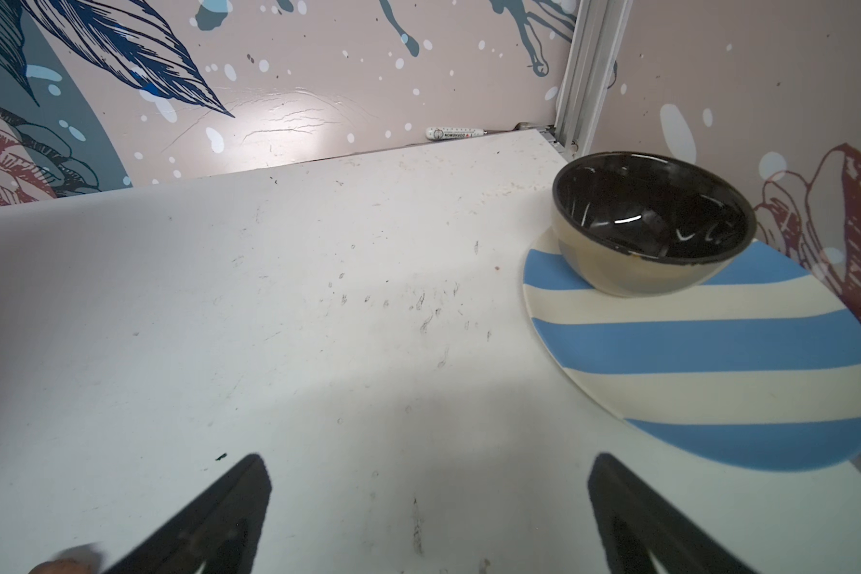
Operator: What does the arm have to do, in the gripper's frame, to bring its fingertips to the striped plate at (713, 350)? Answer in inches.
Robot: Right: 6.9 in; down: 1.4 in; forward: 4.0 in.
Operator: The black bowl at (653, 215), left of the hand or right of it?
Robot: Right.
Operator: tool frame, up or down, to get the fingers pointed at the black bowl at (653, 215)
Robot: Up.
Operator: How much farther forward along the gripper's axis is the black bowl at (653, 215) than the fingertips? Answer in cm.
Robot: 16.7 cm.
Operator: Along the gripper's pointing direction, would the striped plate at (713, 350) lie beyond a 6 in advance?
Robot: No.
